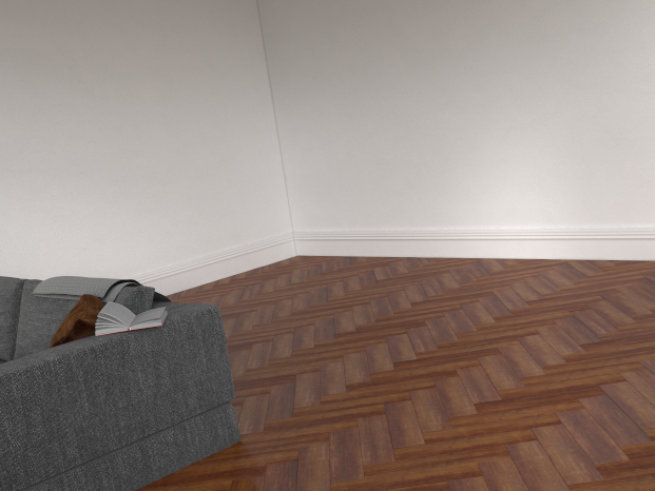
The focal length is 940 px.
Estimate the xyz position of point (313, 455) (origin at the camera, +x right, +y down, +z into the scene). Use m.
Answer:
(-0.06, 0.89, 3.98)

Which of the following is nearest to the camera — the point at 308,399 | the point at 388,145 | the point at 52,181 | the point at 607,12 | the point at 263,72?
the point at 308,399

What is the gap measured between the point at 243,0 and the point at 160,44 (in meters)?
1.10

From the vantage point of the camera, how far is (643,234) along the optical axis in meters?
6.70

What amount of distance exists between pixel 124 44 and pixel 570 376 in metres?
5.08

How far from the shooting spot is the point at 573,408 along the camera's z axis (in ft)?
13.4

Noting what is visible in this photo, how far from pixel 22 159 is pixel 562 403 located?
4839mm

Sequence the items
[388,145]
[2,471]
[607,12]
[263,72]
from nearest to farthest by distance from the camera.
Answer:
[2,471]
[607,12]
[388,145]
[263,72]

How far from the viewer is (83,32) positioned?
7.66 metres

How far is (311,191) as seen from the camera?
29.6 feet

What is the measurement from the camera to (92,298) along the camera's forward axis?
424 cm

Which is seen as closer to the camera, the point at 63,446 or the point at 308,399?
the point at 63,446

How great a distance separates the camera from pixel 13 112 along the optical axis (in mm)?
7232

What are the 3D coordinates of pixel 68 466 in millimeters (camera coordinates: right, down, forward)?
(-1017, 865, 3677)

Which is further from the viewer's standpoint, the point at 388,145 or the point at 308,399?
the point at 388,145

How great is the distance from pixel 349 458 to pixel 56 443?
1.18 metres

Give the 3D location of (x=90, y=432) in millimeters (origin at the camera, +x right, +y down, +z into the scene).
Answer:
(-948, 747, 3746)

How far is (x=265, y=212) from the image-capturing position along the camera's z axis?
9076 millimetres

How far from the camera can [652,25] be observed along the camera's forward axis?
250 inches

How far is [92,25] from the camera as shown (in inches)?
304

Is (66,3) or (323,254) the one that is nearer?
(66,3)

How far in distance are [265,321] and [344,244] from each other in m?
2.36

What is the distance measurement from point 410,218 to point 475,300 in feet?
6.64
